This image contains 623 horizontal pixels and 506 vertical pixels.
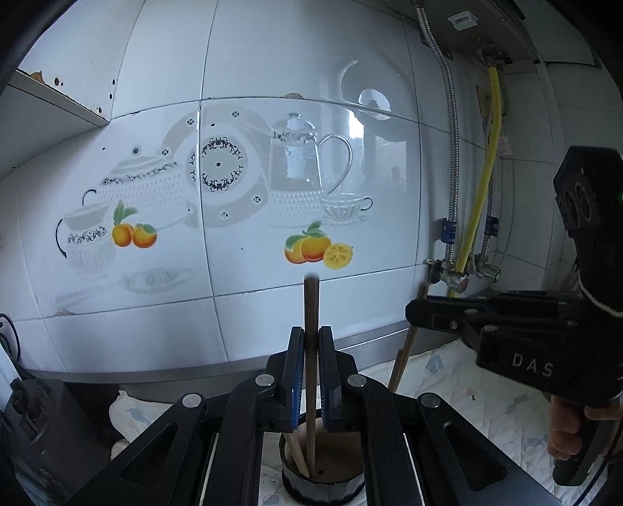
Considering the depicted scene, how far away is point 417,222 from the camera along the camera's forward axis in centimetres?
37.3

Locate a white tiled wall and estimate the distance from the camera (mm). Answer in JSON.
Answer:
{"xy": [272, 97], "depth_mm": 238}

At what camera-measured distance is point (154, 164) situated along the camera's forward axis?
215mm

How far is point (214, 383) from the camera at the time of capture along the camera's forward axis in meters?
0.30

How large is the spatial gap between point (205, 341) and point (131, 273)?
0.465 ft

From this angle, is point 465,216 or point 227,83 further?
point 465,216

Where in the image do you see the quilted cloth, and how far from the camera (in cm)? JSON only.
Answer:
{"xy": [448, 373], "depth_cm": 40.1}

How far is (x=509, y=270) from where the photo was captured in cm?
47.1

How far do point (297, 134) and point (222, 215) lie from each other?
138mm

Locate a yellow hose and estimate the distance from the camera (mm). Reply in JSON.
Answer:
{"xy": [482, 186], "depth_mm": 330}

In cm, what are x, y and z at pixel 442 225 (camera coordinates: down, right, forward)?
(-8.1, 23.3, 37.5)

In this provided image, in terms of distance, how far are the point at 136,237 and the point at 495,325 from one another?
0.34 meters

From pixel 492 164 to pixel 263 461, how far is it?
60.7 centimetres

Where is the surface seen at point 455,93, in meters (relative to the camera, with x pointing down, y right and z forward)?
(-0.366, 0.296, 0.322)

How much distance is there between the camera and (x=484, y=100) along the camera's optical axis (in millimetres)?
345

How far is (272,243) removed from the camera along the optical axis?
29.9cm

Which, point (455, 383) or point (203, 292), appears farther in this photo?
point (455, 383)

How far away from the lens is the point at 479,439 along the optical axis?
0.04 m

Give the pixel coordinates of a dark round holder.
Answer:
[323, 488]

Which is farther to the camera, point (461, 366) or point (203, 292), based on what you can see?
point (461, 366)

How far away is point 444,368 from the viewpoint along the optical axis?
40.9 centimetres
